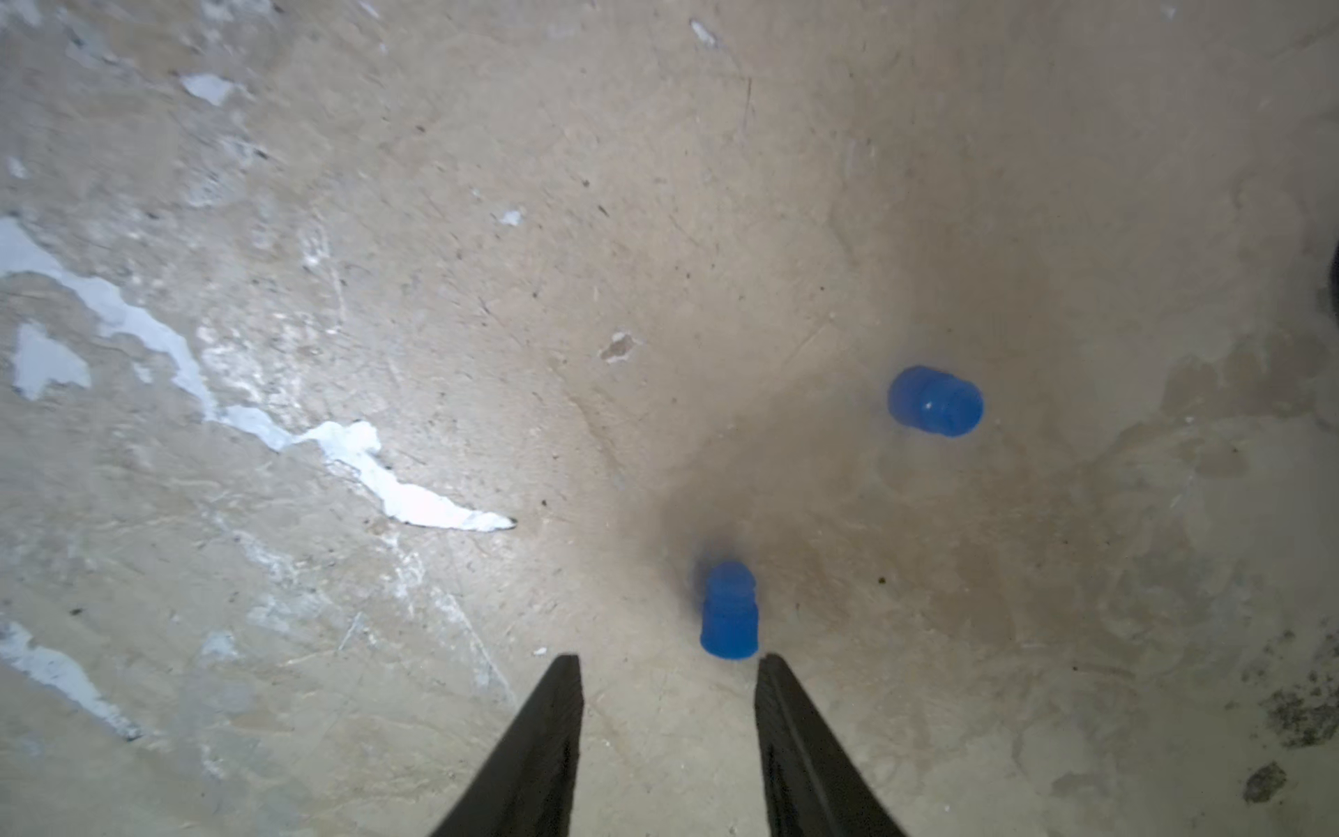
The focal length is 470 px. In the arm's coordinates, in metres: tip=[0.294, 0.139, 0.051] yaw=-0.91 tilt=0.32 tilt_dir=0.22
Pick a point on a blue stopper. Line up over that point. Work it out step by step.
Blue stopper: pixel (732, 605)
Spot straight below the gripper: (649, 579)
Error right in the image ~ 0.022 m
Error up in the image ~ -0.002 m
Image right, in the arm's axes = (cos(yaw), sin(yaw)) = (cos(-0.91), sin(-0.91)) = (0.614, -0.790)
Image up, in the arm's axes = (-sin(yaw), cos(yaw)) = (0.790, 0.614)
Move = error right * image right + error up * image up = 0.022 * (0.614, -0.790) + (-0.002) * (0.790, 0.614) = (0.012, -0.019) m
New position = tip + move = (0.294, 0.139) + (0.012, -0.019) = (0.306, 0.120) m
Length of the move = sqrt(0.012**2 + (-0.019)**2) = 0.022 m
Already lined up (within 0.02 m)? 0.022 >= 0.02, so no
